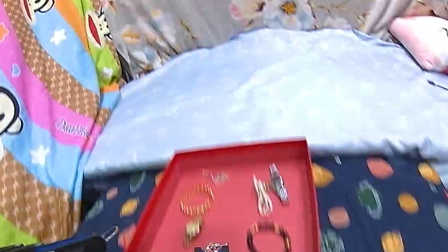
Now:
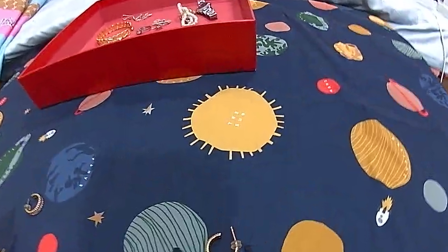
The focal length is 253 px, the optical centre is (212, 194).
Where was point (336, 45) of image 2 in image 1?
[384, 239]
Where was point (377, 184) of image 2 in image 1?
out of view
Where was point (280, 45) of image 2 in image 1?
[339, 251]
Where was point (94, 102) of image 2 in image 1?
out of view
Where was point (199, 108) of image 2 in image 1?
out of view
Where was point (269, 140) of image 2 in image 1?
out of view
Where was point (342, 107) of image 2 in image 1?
out of view
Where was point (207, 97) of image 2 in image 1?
out of view
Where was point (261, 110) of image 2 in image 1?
out of view
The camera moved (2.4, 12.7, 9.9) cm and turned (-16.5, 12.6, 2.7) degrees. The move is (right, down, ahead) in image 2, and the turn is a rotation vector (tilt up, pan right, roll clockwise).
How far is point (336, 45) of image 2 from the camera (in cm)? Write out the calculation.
Same point in image 1: (384, 239)
Lens distortion: too large to triangulate
Depth ≈ 21.6 cm
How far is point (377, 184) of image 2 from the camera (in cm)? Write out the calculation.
Same point in image 1: out of view, so can't triangulate
Depth ≈ 13.4 cm
